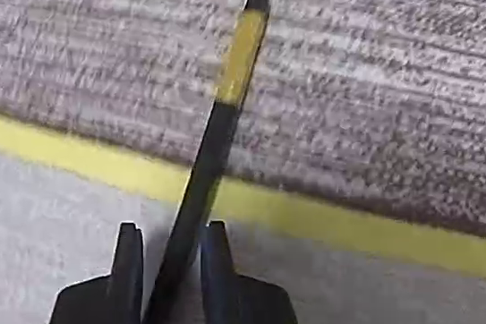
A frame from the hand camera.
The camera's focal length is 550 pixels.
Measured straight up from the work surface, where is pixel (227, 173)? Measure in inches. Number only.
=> 0.0
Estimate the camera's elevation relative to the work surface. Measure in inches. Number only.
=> 5.3
